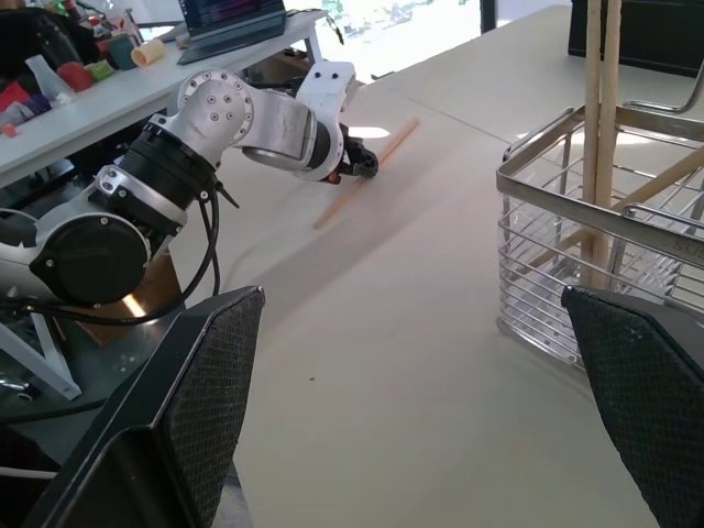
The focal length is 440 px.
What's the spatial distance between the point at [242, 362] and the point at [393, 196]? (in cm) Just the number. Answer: 40.8
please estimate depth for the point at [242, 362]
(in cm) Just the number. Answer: 8.5
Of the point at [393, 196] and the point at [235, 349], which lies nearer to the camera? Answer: point at [235, 349]
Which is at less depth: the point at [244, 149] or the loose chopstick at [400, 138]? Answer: point at [244, 149]
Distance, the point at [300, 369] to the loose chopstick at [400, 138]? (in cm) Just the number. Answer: 35.6
